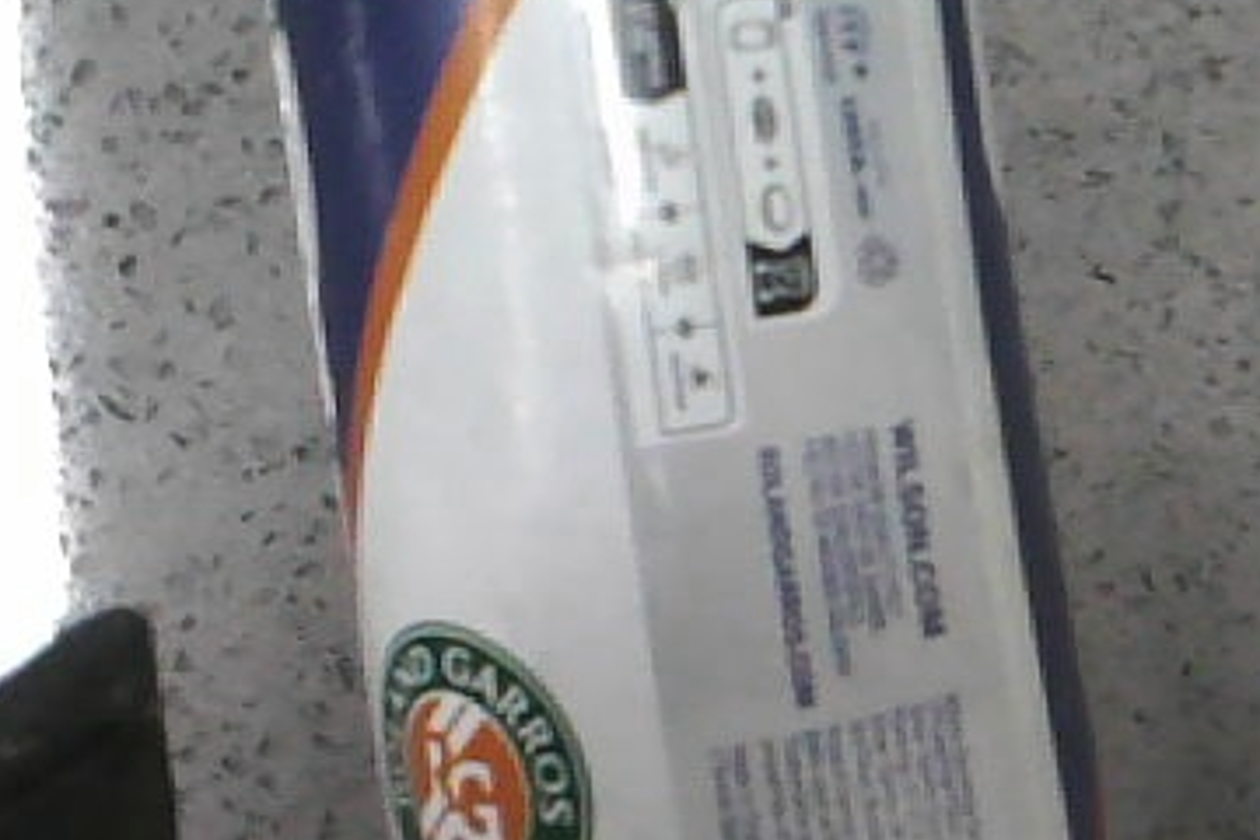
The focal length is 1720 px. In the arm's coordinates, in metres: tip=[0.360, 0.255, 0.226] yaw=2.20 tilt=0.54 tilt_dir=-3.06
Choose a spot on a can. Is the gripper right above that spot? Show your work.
Can: at (715, 491)
Spot straight below the gripper: (658, 650)
Offset right in the picture ~ 0.005 m
Offset up in the picture ~ 0.014 m
Picture right, in the arm's axes = (cos(yaw), sin(yaw)) = (cos(2.20), sin(2.20)) = (-0.589, 0.808)
Picture up, in the arm's axes = (-sin(yaw), cos(yaw)) = (-0.808, -0.589)
Move = offset right * picture right + offset up * picture up = 0.005 * (-0.589, 0.808) + 0.014 * (-0.808, -0.589) = (-0.014, -0.004) m
Target = tip + move = (0.360, 0.255) + (-0.014, -0.004) = (0.346, 0.251) m
Distance to move = sqrt((-0.014)**2 + (-0.004)**2) = 0.015 m
Lined up (within 0.02 m)? 0.015 < 0.02, so yes
